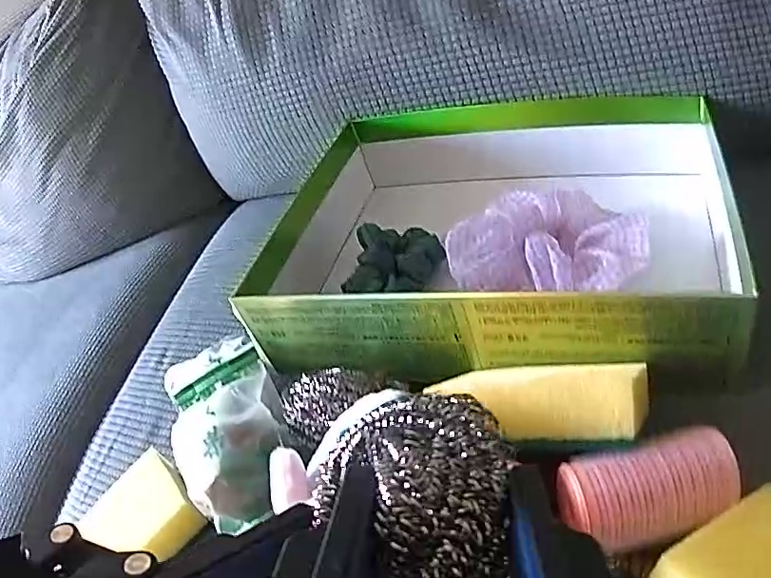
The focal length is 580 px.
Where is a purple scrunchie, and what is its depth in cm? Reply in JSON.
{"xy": [531, 241], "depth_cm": 31.7}
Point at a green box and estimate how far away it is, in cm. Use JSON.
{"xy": [410, 169], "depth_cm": 46.8}
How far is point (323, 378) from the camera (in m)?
0.295
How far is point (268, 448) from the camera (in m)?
0.288
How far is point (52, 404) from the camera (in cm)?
46.4
